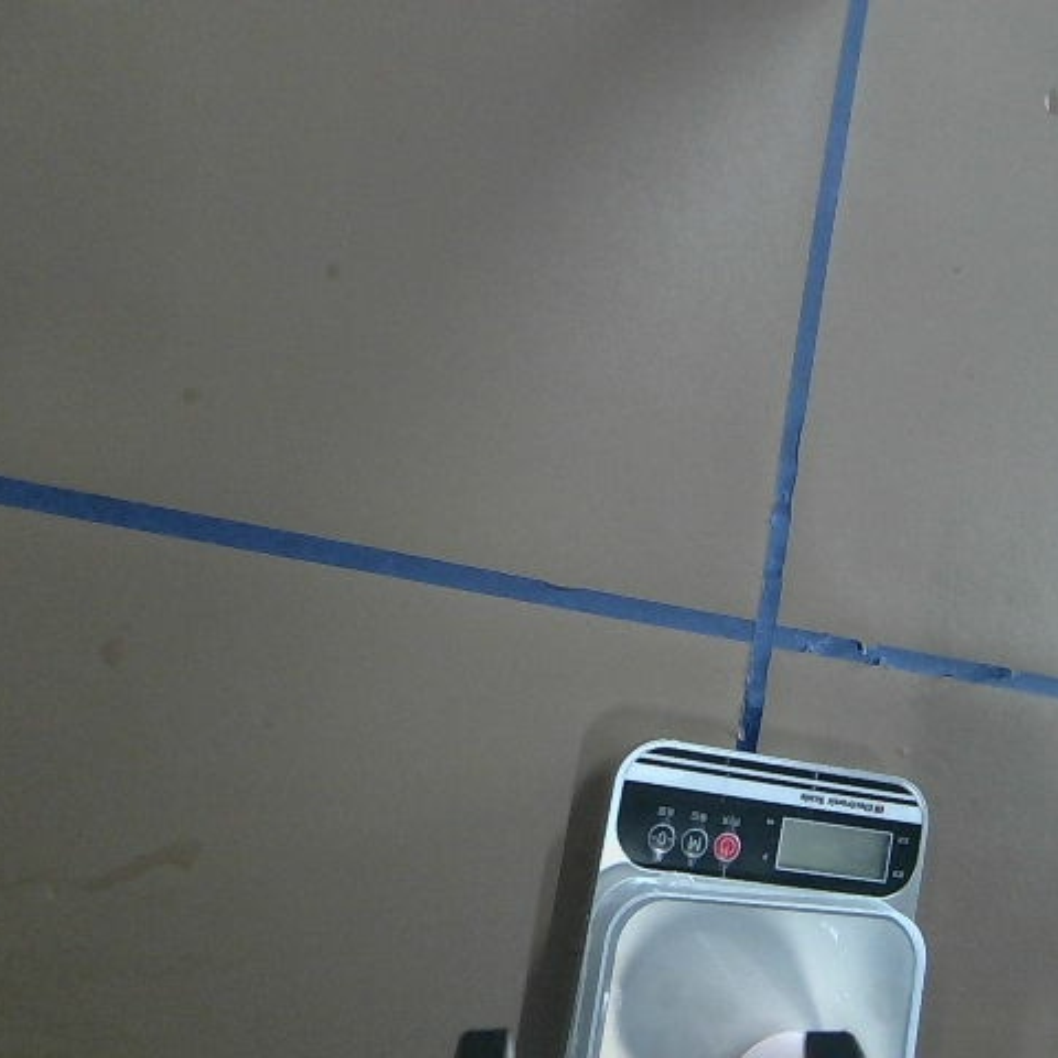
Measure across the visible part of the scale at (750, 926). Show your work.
Actual size ≈ 14.2 cm
Edge pixels: (592, 895), (918, 933)
Size in pixels = √((918 - 592)² + (933 - 895)²) = 328 px
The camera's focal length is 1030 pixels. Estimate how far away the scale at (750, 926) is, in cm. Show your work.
Distance = focal length × actual size / size in pixels = 1030 × 14.2 / 328 = 44.6 cm
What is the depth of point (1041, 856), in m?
0.495
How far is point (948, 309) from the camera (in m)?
0.489
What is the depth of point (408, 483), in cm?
40.7
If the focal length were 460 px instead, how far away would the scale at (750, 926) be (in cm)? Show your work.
Distance = focal length × actual size / size in pixels = 460 × 14.2 / 328 = 19.9 cm
